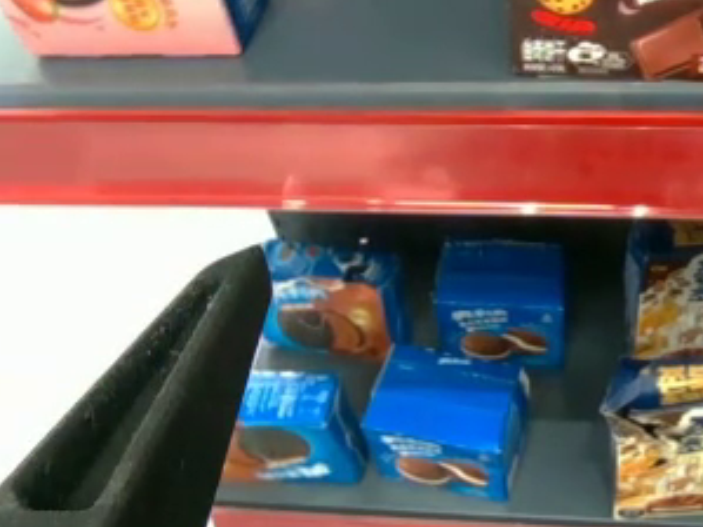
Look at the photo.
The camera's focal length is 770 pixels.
**Question:** Point (640, 262) — depth?
A. 1960 millimeters
B. 1018 millimeters
C. 529 millimeters
D. 274 millimeters
**Answer:** C. 529 millimeters

**Question:** In this picture, how far from the camera is the dented brown-and-white box located at (699, 431)?
A. 762 millimeters
B. 460 millimeters
**Answer:** B. 460 millimeters

**Question:** Is point (349, 274) in excess of 1100 millimeters from the lens?
A. No
B. Yes
**Answer:** A. No

